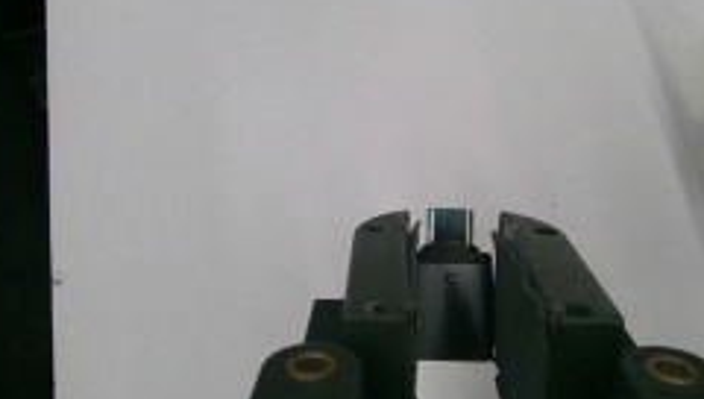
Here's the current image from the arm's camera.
What's the as-the-crow-flies distance from the point at (341, 156) to the point at (63, 330)? Use millimetres. -> Somewhere around 84 millimetres.
How far away from the viewer does the point at (74, 277) sit? Use millimetres. -> About 169 millimetres.
Depth to the point at (63, 330), please. Use millimetres. -> It's about 164 millimetres away.
Give the depth of the point at (139, 365) relative to the camera. Use millimetres. -> The camera is 159 millimetres from the point at (139, 365).
Work out how far the point at (426, 19) is from the point at (611, 221). Use millimetres. -> Around 78 millimetres.
Estimate the true distance between the point at (19, 344) and the point at (139, 365). Use millimetres. -> About 45 millimetres, straight-line.
